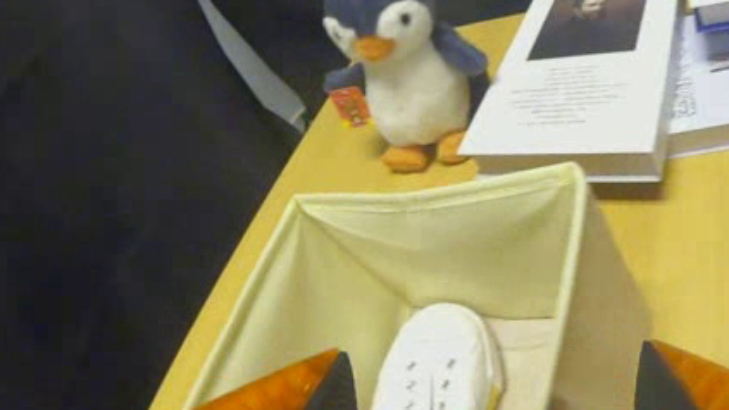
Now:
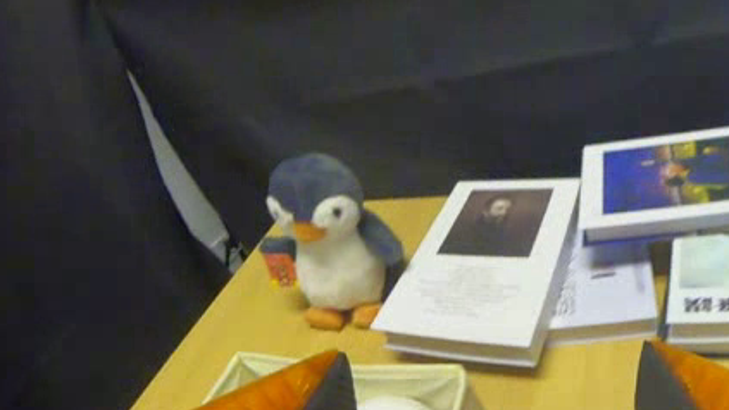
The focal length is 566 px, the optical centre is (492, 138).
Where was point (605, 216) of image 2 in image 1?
out of view
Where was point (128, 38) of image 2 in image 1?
out of view
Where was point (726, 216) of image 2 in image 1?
out of view
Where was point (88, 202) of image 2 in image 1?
[147, 91]
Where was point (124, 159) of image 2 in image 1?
[181, 42]
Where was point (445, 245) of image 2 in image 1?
[535, 50]
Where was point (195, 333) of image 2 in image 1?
[265, 211]
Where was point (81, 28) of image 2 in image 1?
out of view
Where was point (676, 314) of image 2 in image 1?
out of view
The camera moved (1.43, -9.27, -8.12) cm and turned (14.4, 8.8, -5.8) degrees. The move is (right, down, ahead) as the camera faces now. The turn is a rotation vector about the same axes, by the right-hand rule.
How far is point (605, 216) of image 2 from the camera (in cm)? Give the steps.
Match in image 1: out of view, so can't triangulate
Depth by eye ≈ 57.1 cm
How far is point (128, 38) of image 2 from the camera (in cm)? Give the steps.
Match in image 1: out of view, so can't triangulate
Depth by eye ≈ 92.4 cm
